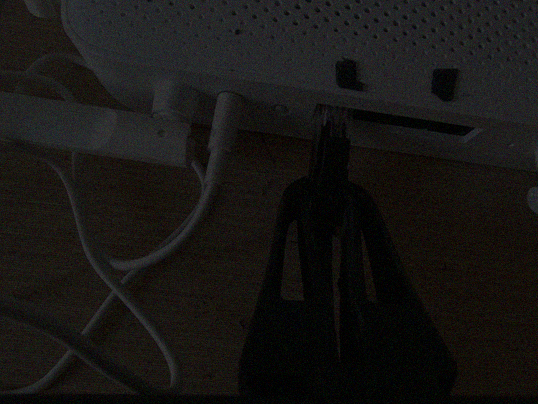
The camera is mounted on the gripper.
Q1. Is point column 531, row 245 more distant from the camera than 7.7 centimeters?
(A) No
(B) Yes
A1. (B) Yes

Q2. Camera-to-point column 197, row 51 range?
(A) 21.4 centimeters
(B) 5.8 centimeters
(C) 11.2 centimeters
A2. (C) 11.2 centimeters

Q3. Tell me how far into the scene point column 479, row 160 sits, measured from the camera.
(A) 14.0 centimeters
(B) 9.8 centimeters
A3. (A) 14.0 centimeters

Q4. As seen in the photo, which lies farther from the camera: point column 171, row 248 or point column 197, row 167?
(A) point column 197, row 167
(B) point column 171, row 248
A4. (A) point column 197, row 167

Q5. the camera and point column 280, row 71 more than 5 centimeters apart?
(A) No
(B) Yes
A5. (B) Yes

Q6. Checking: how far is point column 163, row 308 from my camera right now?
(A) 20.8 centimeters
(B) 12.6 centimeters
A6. (B) 12.6 centimeters

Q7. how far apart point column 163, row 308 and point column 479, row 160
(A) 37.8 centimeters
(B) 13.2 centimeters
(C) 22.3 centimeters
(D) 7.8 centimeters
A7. (B) 13.2 centimeters

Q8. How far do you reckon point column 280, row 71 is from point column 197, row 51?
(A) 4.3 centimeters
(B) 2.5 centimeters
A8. (B) 2.5 centimeters

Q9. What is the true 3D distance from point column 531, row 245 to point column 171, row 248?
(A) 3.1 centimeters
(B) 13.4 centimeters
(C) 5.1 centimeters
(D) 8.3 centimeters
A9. (B) 13.4 centimeters

